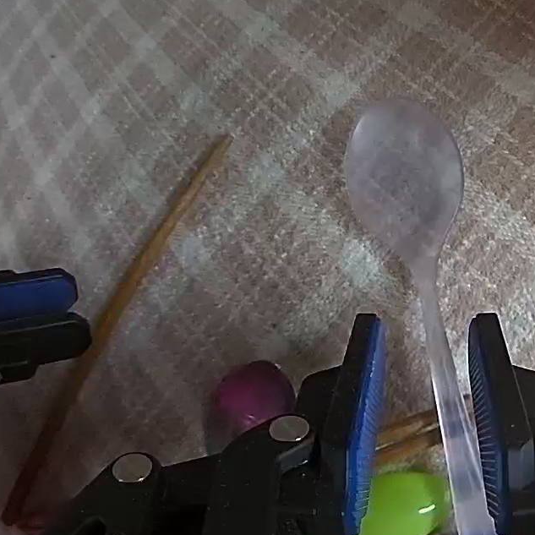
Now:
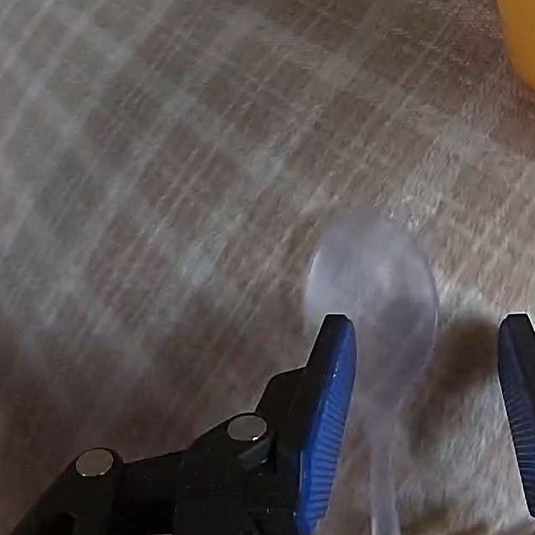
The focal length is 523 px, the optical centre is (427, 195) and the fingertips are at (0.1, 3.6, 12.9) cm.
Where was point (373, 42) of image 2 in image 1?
out of view
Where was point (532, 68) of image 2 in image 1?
out of view
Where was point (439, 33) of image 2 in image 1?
out of view
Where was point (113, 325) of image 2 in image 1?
[173, 222]
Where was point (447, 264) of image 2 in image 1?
[498, 188]
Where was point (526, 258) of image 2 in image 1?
out of view
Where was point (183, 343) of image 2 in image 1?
[245, 240]
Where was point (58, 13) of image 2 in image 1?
out of view
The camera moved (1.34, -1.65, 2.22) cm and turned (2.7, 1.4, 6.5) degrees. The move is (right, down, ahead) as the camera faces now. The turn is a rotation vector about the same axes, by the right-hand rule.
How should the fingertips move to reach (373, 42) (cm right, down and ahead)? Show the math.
Match in image 1: out of view, so can't triangulate
Estimated depth ≈ 17.5 cm
Right of the camera ≈ -1.9 cm
Down from the camera ≈ -5.3 cm
Offset = (right, down, depth) - fingertips = (-1.9, -5.3, 17.5) - (0.1, 3.6, 12.9) = (-2.0, -8.9, 4.6) cm
Is that point where the fingertips would close? no
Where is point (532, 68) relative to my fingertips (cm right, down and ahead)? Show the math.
Match in image 1: out of view, so can't triangulate
Estimated depth ≈ 14.1 cm
Right of the camera = (x - centre x) · depth / focal length = (532 - 427) · 14.1 / 523 = 2.8 cm
Down from the camera = (y - centre y) · depth / focal length = (68 - 195) · 14.1 / 523 = -3.4 cm
Offset = (right, down, depth) - fingertips = (2.8, -3.4, 14.1) - (0.1, 3.6, 12.9) = (2.7, -7.0, 1.2) cm
Is that point where the fingertips would close? no
